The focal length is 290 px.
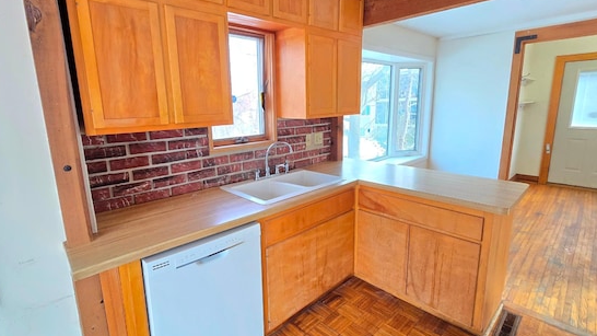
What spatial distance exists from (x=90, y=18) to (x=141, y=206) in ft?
3.06

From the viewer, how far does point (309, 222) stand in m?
1.82

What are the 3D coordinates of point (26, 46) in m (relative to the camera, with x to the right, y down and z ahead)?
(-1.09, -0.48, 1.09)

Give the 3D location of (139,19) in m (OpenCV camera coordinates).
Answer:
(-0.71, -0.66, 1.24)

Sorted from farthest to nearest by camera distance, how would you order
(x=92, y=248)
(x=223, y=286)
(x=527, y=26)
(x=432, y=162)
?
1. (x=432, y=162)
2. (x=527, y=26)
3. (x=223, y=286)
4. (x=92, y=248)

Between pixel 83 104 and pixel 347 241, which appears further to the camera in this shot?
pixel 347 241

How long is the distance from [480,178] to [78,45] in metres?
2.37

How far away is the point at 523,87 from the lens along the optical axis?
16.1 ft

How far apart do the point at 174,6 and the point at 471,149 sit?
420 centimetres

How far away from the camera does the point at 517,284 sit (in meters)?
2.33

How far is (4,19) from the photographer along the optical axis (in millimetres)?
1050

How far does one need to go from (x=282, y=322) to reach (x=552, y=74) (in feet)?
18.3

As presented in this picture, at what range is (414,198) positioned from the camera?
6.08ft

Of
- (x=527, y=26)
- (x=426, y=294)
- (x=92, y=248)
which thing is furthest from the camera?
(x=527, y=26)

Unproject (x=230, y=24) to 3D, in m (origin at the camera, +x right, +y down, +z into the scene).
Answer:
(-0.46, -0.96, 1.91)

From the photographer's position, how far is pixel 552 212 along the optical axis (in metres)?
3.74

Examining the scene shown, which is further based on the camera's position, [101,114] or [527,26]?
[527,26]

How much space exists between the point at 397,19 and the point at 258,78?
1151mm

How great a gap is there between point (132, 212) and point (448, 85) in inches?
171

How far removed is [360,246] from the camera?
7.30ft

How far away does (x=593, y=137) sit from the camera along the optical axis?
456cm

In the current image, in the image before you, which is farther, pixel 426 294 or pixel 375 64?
pixel 375 64

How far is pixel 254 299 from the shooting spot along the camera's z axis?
5.14 feet
